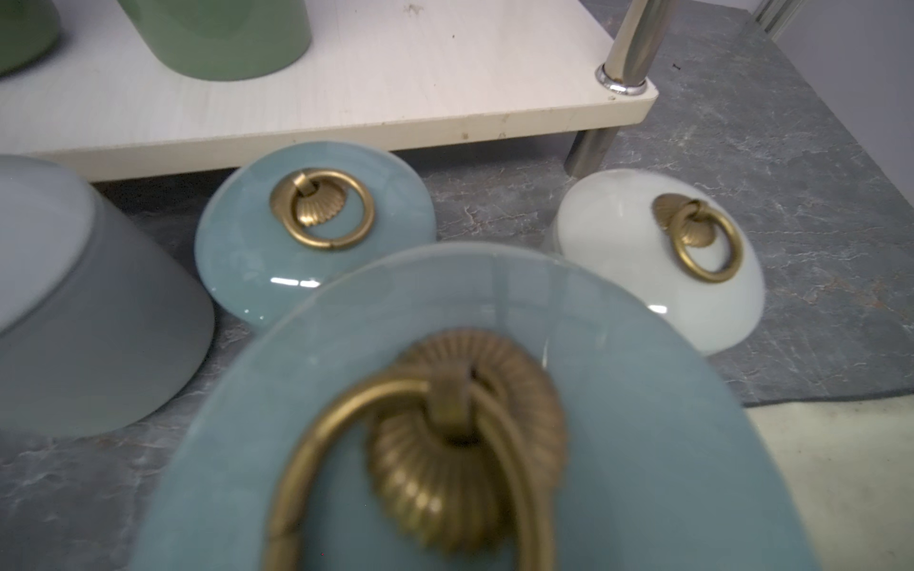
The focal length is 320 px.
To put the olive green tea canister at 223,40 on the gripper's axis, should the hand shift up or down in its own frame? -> up
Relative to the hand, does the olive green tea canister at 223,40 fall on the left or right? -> left
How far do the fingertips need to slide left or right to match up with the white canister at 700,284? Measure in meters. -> right: 0.073
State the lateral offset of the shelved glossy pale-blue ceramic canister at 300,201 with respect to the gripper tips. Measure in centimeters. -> left: 4.7
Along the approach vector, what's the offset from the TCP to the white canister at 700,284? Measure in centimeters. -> 2.5
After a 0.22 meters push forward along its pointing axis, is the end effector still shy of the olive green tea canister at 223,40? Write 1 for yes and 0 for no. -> 0
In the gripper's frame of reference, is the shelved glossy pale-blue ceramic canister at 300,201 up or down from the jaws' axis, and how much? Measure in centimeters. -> up: 6.5
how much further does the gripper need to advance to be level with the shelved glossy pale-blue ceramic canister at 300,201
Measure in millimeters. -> 30
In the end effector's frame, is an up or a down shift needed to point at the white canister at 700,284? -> up
